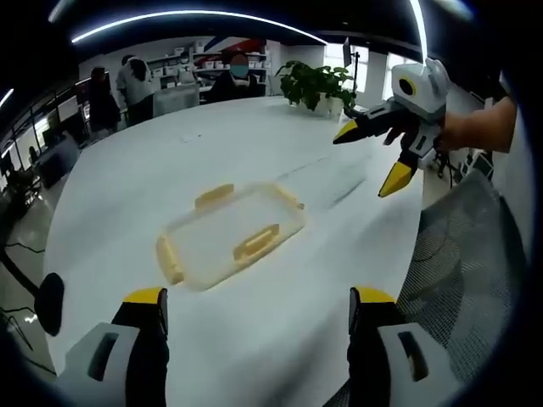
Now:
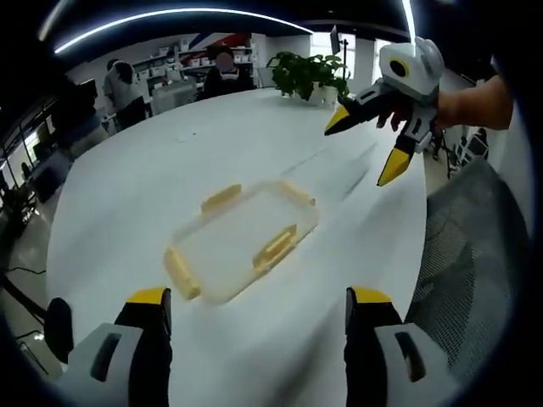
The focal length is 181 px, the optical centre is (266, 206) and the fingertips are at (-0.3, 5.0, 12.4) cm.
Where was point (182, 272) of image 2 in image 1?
[170, 259]
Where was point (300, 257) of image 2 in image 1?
[282, 255]
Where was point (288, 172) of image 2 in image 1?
[282, 177]
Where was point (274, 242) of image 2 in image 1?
[254, 238]
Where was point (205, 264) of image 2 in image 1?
[192, 253]
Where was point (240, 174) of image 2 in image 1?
[236, 176]
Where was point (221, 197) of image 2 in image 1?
[213, 195]
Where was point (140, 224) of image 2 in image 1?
[138, 213]
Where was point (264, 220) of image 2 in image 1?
[251, 219]
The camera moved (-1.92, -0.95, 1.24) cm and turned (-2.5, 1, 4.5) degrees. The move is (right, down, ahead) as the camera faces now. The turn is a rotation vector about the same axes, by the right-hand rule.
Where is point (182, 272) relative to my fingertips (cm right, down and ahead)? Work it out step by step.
Same point in image 1: (170, 259)
Lens distortion: noticeable, but triangulation still works here
With the camera's turn undone = (170, 259) rotated by (2.5, -1, -4.5) degrees = (171, 258)
Disparity in y = 258 − 272 = -14 px
Pixels from centre = 258 − 206 = 52 px
Depth = (focal length × move down − pixels from centre × move ahead) ÷ disparity = (181 × (-0.95) − 52 × 1.24) ÷ (-14) = (-171.95 − 64.48) ÷ (-14) = -236.43 ÷ (-14) = 16.9 cm
Right of the camera ≈ -9.0 cm
Down from the camera ≈ 7.1 cm
Offset = (right, down, depth) − fingertips = (-9.0, 7.1, 16.9) − (-0.3, 5.0, 12.4) = (-8.7, 2.1, 4.5) cm
Between the fingers? no
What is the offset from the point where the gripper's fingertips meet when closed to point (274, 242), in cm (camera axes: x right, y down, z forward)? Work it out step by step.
Same point in image 1: (254, 238)
Lens distortion: small
With the camera's turn undone = (254, 238) rotated by (2.5, -1, -4.5) degrees = (253, 231)
Disparity in x = 253 − 274 = -21 px
Pixels from centre = 253 − 266 = -13 px
Depth = (focal length × move right − pixels from centre × move ahead) ÷ disparity = (181 × (-1.92) − (-13) × 1.24) ÷ (-21) = (-347.52 − (-16.12)) ÷ (-21) = -331.4 ÷ (-21) = 15.8 cm
Right of the camera ≈ 0.7 cm
Down from the camera ≈ 3.3 cm
Offset = (right, down, depth) − fingertips = (0.7, 3.3, 15.8) − (-0.3, 5.0, 12.4) = (1.0, -1.7, 3.4) cm
Between the fingers? no
